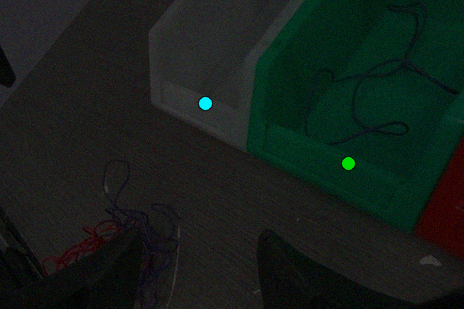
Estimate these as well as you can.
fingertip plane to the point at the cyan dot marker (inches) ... 5.9
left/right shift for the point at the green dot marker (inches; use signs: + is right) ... 3.5
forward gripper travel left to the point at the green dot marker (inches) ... 2.4
